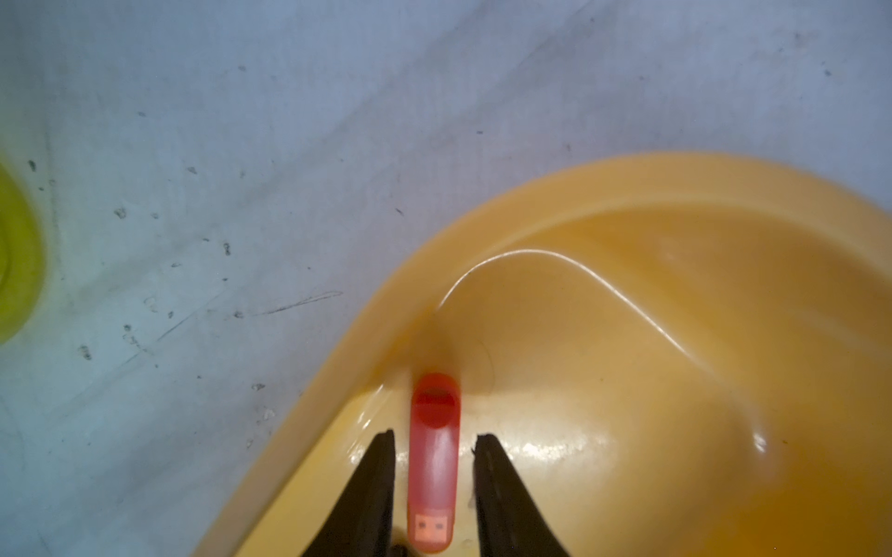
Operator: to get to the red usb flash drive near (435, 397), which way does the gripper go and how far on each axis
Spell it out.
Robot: Left: two millimetres, up: nine millimetres, forward: eleven millimetres.
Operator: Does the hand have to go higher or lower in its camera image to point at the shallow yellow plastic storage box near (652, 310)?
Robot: Up.
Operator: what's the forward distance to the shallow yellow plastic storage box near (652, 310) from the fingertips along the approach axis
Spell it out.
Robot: Twenty-five millimetres.
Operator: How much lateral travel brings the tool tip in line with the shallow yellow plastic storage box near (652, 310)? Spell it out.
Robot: Right: seventy millimetres.
